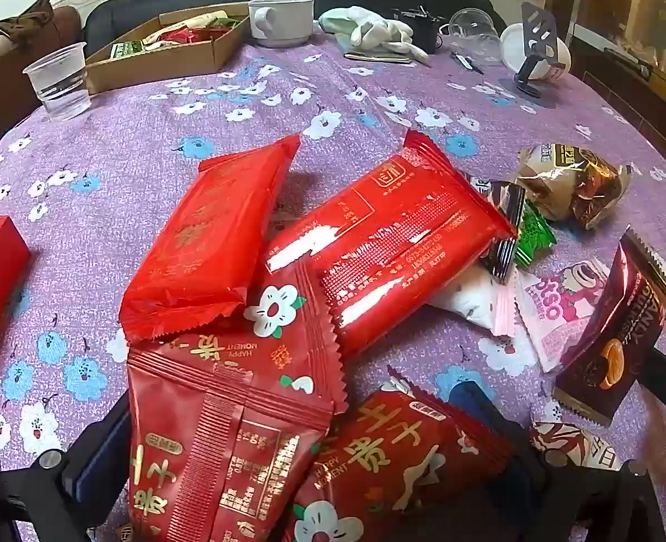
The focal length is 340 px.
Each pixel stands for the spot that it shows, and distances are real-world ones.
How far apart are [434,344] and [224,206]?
0.099 metres

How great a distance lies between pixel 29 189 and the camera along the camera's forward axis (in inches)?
6.88

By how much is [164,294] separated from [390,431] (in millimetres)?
84

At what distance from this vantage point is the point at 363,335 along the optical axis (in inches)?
4.21

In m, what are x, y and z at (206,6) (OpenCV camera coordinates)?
(-0.210, -0.476, 0.444)

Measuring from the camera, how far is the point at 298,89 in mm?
237

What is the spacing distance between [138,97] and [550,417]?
1.281ft

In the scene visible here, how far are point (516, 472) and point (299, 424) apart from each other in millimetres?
55

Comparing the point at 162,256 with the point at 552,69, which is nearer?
the point at 162,256

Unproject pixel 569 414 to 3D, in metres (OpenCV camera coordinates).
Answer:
(0.099, 0.056, 0.107)

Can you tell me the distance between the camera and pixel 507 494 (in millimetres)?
64

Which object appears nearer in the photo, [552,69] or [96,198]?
[96,198]

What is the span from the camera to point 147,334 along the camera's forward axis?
0.348 feet

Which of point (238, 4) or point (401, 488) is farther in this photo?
point (238, 4)

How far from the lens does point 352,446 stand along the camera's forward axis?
0.240 feet

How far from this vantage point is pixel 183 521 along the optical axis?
0.195 ft

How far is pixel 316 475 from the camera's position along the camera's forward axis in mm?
67

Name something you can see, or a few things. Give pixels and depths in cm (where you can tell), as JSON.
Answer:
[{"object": "clear plastic cup", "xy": [56, 80]}, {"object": "brown-gold bag", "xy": [569, 182], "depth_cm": 15.9}, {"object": "maroon cookie packet", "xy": [615, 322]}, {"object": "pink packet", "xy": [552, 311], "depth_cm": 12.4}, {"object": "purple flowered tablecloth", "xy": [143, 155], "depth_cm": 19.7}, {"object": "white mug", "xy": [278, 20], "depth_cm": 33.1}]
